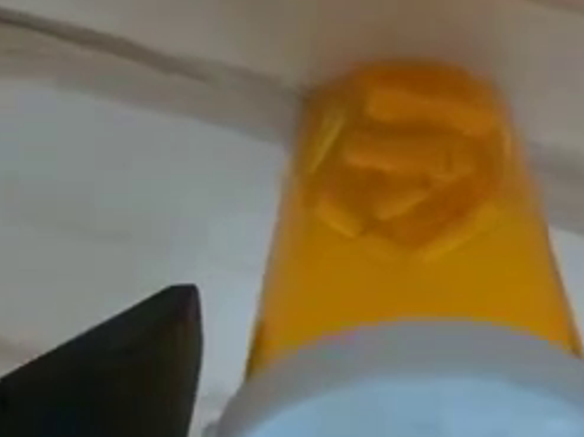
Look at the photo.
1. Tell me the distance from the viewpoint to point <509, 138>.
11.4 cm
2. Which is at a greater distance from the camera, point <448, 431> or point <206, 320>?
point <206, 320>
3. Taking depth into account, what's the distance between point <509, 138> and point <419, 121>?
1.6 cm
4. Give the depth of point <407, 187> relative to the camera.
9.7 cm
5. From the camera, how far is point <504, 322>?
7.7 cm
